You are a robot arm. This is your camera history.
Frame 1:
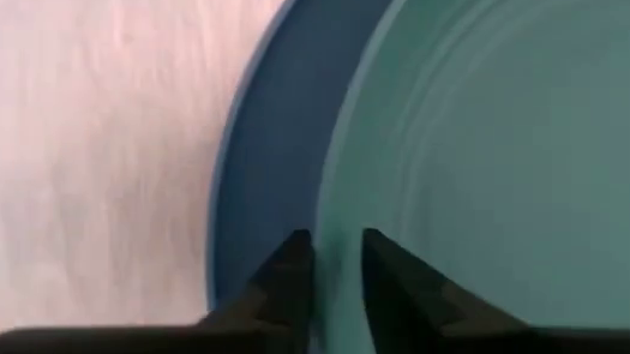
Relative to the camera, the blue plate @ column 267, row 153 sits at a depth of 12.7 cm.
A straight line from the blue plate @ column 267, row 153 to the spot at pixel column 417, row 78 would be 5.3 cm long.
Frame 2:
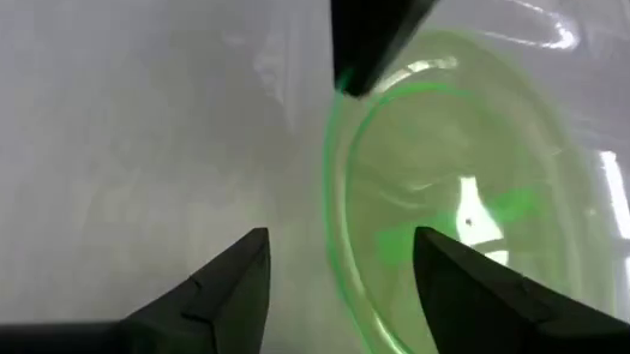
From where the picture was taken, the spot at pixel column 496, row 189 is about 22.9 cm away.
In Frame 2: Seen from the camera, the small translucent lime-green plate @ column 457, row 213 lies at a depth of 21.3 cm.
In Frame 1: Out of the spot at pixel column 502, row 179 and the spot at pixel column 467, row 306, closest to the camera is the spot at pixel column 467, row 306.
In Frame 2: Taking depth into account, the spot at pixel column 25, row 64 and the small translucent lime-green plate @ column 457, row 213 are 21.3 cm apart.
